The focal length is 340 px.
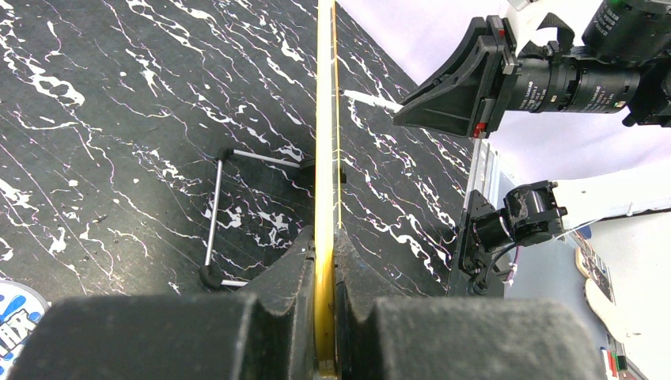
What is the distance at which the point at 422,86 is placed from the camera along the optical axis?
1.166 ft

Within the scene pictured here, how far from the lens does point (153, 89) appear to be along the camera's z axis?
374mm

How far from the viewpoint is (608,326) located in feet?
2.510

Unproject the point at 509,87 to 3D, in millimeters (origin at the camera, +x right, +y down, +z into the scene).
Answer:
(157, -92, 294)

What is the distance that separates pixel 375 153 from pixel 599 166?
57.1cm

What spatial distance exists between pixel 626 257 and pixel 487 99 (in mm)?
934

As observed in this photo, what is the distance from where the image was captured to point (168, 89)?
1.267 ft

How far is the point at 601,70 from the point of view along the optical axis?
0.959 feet

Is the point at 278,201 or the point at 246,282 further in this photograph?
the point at 278,201

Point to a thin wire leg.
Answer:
(214,214)

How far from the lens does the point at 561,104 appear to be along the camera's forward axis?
1.017 ft

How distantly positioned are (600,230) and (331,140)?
1179 millimetres

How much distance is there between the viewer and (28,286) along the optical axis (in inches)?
9.84

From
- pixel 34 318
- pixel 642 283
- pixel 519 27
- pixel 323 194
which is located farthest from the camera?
pixel 642 283

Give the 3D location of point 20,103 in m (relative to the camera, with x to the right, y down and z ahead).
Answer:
(-0.270, -0.079, 0.296)

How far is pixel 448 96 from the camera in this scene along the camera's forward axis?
12.95 inches

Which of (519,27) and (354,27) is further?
(354,27)

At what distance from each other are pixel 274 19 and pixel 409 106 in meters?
0.321
